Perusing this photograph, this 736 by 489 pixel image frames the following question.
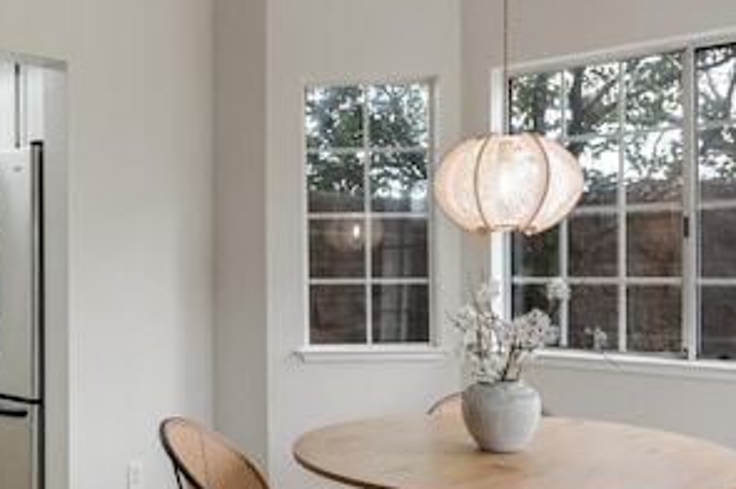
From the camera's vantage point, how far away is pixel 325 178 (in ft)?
13.7

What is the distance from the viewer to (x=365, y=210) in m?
4.20

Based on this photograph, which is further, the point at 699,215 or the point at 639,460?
the point at 699,215

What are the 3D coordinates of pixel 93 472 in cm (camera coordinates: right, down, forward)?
(-115, 95, 367)

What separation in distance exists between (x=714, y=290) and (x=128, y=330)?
2323 millimetres

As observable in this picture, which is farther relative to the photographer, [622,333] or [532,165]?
[622,333]

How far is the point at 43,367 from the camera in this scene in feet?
12.1

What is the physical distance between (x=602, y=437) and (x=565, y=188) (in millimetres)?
725

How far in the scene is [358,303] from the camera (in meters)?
4.16

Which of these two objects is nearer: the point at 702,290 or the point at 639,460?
the point at 639,460

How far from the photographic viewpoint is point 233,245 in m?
4.12

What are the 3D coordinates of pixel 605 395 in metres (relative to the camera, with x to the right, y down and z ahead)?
(0.92, 0.61, 3.81)

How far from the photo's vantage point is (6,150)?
4214 millimetres

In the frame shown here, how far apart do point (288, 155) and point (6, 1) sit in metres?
1.33

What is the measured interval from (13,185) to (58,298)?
56cm

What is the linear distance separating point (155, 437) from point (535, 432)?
1.89 metres

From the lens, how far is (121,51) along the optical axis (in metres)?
3.84

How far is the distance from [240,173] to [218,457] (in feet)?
5.61

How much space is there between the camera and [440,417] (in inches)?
119

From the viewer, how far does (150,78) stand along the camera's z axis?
3.96 metres

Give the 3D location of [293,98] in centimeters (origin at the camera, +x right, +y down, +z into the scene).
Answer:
(-34, -64, 405)
